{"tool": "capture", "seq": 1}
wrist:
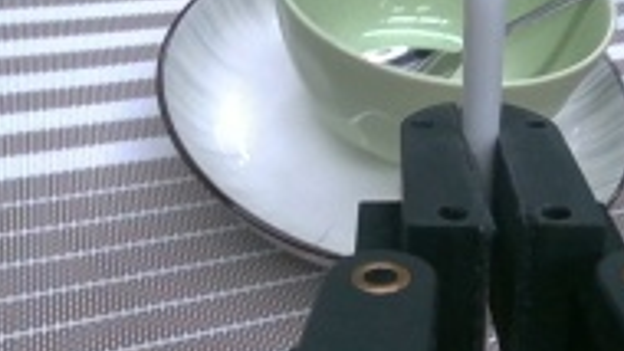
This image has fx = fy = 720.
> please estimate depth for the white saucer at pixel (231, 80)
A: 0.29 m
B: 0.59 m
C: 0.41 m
A
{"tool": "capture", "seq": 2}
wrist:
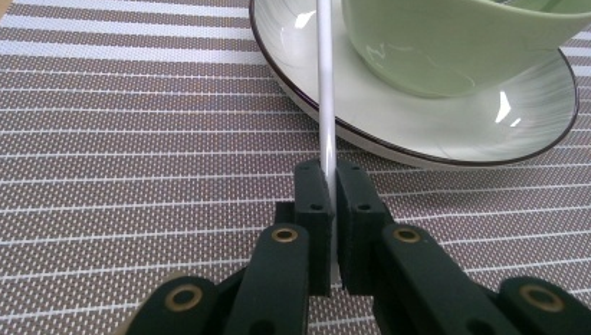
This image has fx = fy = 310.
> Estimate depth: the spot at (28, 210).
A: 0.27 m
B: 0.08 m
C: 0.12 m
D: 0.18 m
C
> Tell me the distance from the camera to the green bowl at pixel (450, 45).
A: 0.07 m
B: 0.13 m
B
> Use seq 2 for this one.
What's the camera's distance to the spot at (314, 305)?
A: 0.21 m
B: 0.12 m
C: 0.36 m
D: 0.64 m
B
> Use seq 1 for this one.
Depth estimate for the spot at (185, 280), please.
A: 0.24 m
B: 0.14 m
A
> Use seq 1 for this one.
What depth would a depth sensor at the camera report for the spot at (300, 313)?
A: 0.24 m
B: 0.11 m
A
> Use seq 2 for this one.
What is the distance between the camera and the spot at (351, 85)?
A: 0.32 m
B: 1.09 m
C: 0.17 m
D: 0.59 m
C
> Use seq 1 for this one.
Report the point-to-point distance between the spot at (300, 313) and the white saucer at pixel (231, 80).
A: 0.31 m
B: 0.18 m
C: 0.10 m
C
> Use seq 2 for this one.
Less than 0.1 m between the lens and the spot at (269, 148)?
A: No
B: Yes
A
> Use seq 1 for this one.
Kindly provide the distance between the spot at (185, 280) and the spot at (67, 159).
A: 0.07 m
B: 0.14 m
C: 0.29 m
A
